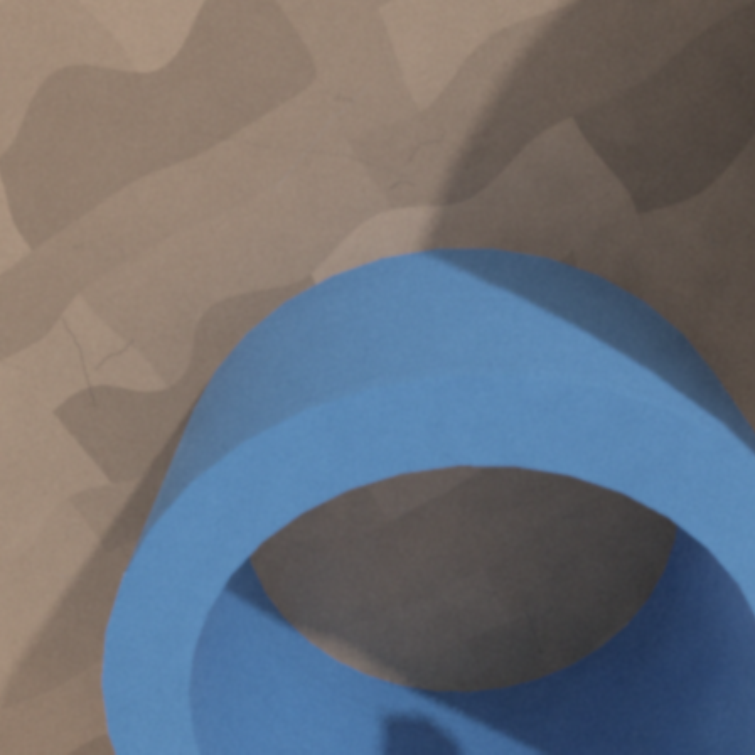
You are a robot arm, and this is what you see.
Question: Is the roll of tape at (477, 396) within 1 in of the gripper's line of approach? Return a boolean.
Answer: True

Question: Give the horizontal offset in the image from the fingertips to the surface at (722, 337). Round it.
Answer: Right 2 in.

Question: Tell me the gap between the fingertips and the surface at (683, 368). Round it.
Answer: 2 in.

